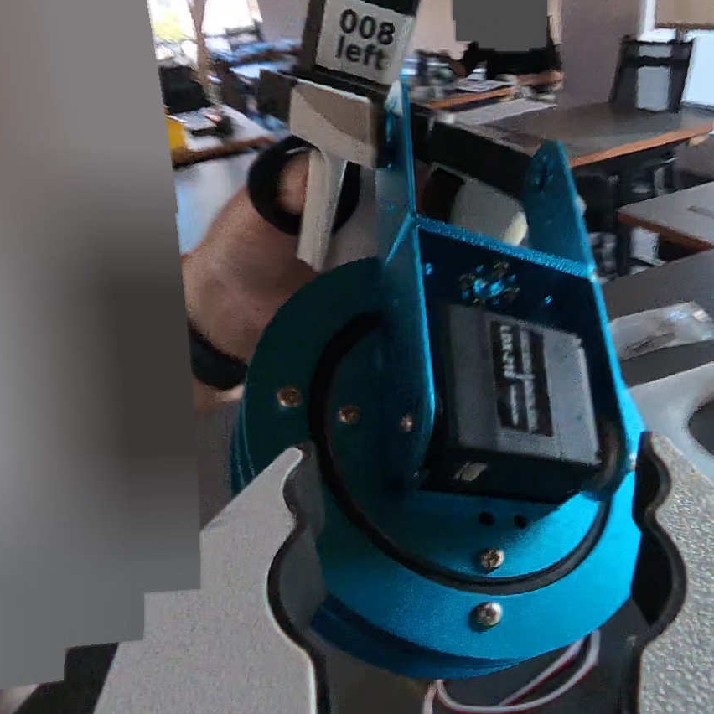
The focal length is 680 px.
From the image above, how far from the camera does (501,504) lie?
16.3cm

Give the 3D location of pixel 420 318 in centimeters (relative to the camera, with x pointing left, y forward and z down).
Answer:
(-1.6, 16.1, -0.8)

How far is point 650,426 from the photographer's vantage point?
11.01 inches

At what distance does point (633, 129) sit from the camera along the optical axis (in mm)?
2724

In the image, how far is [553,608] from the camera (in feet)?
0.494

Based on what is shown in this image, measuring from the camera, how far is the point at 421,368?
0.507ft

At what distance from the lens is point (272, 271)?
33.1cm

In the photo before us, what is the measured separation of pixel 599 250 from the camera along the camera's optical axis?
3.005m

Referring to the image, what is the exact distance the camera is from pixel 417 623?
0.466 ft

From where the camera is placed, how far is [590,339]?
183 mm
